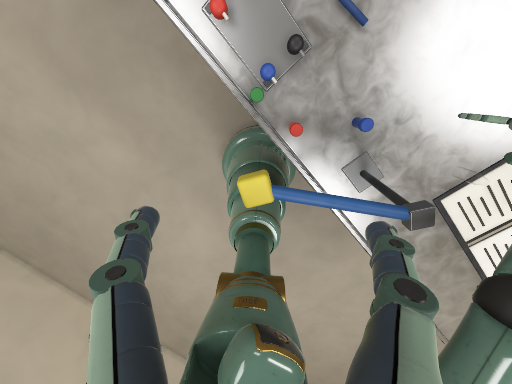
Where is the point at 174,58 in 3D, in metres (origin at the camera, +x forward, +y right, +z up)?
(1.218, -0.472, 0.774)

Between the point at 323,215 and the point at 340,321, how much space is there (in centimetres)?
126.9

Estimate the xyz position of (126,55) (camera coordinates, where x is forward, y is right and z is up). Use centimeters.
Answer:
(122.0, -75.2, 79.3)

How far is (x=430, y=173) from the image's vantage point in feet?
1.959

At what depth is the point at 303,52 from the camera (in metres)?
0.462

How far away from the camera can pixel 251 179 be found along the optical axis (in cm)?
35.1

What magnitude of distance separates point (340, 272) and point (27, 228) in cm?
269.0

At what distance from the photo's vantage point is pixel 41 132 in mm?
1423

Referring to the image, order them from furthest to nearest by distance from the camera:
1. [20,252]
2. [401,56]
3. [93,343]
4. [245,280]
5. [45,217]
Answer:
[20,252], [45,217], [401,56], [245,280], [93,343]

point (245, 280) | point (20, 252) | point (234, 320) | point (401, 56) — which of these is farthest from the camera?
point (20, 252)

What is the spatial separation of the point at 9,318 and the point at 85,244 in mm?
739

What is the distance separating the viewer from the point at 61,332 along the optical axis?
1.831 m

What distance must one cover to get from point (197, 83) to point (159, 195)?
0.843m

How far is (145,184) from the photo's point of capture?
1.557 meters

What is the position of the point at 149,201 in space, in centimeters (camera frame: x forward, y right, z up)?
(161.6, -81.9, -7.3)

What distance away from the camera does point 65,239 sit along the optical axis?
1.797 metres

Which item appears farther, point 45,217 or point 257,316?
point 45,217

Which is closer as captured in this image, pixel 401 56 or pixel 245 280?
pixel 245 280

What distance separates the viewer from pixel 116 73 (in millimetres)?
1260

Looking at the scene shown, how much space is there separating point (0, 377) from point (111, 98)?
2.082 m

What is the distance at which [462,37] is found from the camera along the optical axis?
1.531 ft

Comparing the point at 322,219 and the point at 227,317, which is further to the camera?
the point at 322,219

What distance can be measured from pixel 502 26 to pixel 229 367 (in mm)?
834
